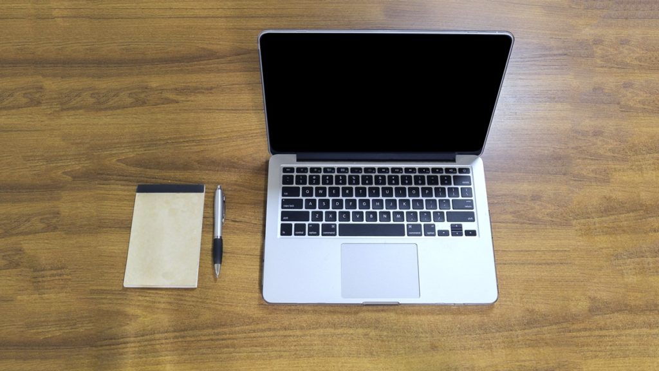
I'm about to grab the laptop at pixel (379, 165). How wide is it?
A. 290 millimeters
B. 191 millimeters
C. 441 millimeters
A. 290 millimeters
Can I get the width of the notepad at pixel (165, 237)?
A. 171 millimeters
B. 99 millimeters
B. 99 millimeters
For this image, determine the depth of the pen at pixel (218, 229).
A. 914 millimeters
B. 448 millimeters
A. 914 millimeters
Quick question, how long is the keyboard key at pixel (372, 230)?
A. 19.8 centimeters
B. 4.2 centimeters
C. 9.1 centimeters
C. 9.1 centimeters
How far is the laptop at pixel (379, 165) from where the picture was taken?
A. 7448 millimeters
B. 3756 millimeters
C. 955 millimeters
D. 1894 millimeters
C. 955 millimeters
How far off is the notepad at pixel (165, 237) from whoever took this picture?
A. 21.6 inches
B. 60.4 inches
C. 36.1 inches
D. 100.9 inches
C. 36.1 inches
